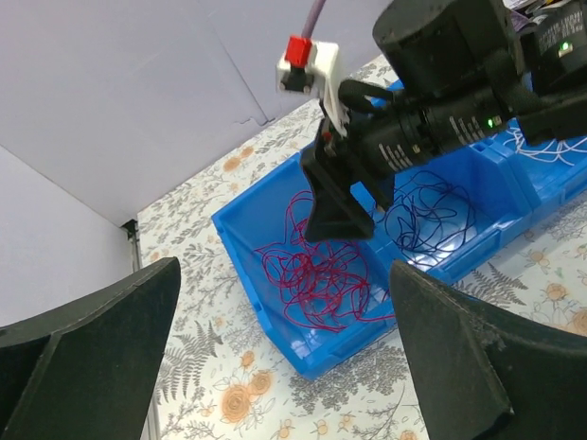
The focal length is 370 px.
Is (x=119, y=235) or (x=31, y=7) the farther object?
(x=119, y=235)

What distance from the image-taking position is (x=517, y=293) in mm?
406

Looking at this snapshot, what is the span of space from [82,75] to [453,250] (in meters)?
0.624

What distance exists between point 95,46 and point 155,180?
27.0 centimetres

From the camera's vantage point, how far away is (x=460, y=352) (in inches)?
3.51

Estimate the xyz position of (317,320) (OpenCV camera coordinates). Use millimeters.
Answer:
(31, 130, 480)

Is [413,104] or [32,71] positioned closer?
[413,104]

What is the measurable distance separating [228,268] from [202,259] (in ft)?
0.213

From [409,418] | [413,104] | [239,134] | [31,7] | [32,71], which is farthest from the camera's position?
[239,134]

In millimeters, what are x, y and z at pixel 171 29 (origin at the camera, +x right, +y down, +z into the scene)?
(-201, -314, 608)

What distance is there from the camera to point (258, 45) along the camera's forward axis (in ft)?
2.219

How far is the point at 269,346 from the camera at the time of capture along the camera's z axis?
49.4cm

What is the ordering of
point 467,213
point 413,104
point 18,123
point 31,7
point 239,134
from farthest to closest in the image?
point 239,134 → point 18,123 → point 31,7 → point 467,213 → point 413,104

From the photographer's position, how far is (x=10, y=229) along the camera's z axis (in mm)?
531

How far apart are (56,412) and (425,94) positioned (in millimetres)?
263

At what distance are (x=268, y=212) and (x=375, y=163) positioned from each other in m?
0.258

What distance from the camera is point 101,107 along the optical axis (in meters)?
0.642

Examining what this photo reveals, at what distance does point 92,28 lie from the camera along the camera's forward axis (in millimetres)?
565

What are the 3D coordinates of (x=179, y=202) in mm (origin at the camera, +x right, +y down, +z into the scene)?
(-234, -37, 757)

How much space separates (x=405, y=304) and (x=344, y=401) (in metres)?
0.339

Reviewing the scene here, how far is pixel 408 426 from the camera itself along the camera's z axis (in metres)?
0.379

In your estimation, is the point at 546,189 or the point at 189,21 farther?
the point at 189,21

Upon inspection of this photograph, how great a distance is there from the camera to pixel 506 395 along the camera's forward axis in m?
0.071
